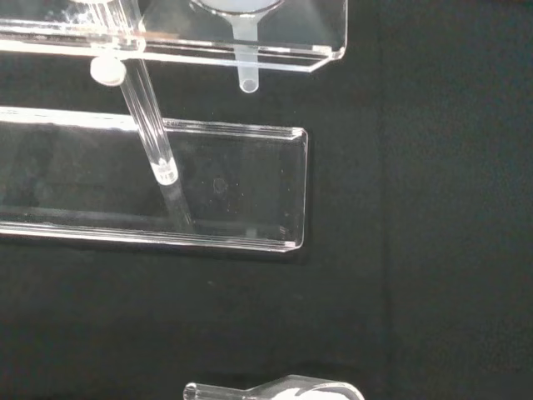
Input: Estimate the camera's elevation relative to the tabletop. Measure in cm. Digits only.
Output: 32.8
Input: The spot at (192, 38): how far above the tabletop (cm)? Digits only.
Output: 18.5
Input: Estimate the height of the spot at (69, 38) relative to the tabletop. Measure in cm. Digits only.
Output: 18.1
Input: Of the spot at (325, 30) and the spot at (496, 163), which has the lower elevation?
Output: spot at (496, 163)
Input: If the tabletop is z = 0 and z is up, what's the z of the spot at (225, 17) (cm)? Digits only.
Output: 18.6
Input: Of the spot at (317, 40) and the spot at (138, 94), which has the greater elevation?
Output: spot at (317, 40)
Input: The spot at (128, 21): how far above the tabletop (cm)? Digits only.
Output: 18.3
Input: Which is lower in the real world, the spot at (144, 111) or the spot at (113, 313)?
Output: spot at (113, 313)
